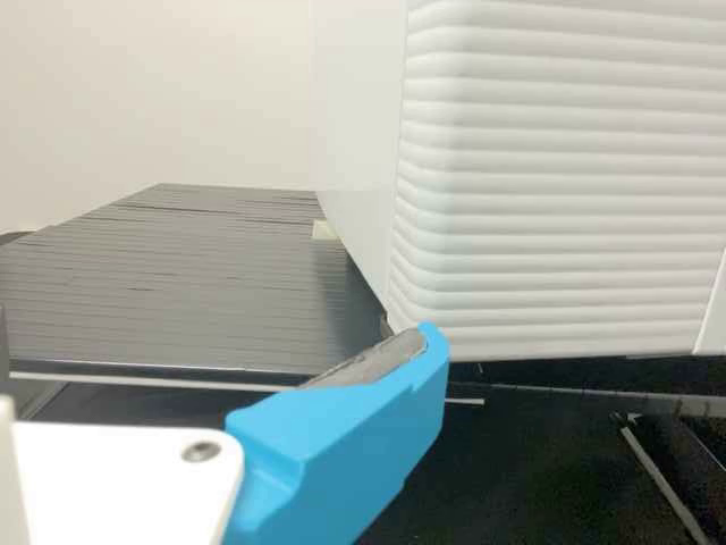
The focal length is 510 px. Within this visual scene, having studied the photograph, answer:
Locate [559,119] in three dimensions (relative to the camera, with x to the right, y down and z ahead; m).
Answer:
(0.068, -0.052, 0.178)

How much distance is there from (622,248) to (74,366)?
277 millimetres

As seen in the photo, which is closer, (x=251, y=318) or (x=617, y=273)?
(x=617, y=273)

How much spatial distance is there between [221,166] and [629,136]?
0.869 metres

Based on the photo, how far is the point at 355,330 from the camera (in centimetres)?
33.2

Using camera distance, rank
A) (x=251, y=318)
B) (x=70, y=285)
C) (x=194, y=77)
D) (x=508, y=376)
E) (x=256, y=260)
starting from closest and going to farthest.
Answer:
(x=508, y=376)
(x=251, y=318)
(x=70, y=285)
(x=256, y=260)
(x=194, y=77)

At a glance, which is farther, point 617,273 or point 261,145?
point 261,145

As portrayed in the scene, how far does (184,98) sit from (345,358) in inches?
30.98

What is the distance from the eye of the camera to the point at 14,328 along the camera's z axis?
31.7cm

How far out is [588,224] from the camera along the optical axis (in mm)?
193

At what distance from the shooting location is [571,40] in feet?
0.553

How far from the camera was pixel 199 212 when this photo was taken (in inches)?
25.95

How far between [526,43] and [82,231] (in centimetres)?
51.8

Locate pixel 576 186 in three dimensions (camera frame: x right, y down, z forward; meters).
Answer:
(0.078, -0.031, 0.187)

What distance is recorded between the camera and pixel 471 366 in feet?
0.935

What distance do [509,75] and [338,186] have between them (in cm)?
23.5

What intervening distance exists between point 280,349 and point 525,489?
0.255 meters

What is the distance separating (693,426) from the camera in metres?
0.423

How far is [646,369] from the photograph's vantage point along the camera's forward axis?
290 mm

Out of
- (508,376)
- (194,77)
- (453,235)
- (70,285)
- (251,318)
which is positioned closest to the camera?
(453,235)

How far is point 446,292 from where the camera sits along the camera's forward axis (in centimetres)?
19.5

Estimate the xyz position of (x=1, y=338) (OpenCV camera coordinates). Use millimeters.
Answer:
(-213, 40, 303)

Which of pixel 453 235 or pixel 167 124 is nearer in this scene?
pixel 453 235
